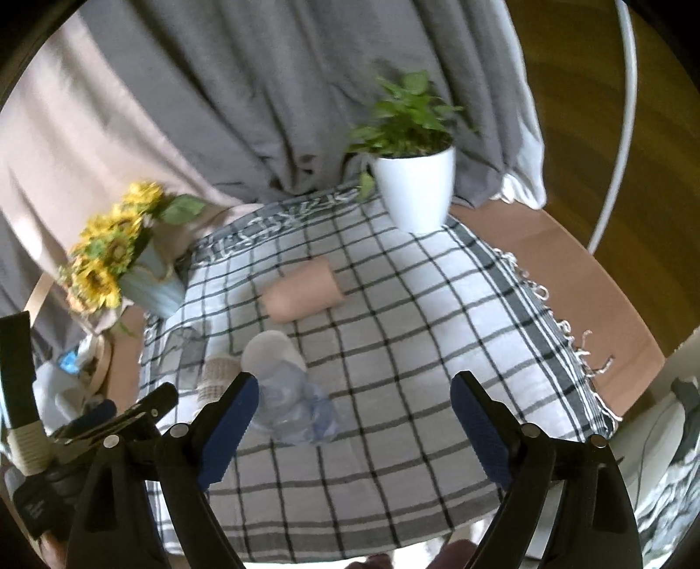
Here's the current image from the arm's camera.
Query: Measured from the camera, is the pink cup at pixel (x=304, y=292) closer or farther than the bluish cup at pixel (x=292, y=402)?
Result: Farther.
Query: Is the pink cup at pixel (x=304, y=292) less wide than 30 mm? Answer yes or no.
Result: No.
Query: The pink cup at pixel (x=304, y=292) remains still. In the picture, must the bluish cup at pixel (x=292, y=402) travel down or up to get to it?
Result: Up.
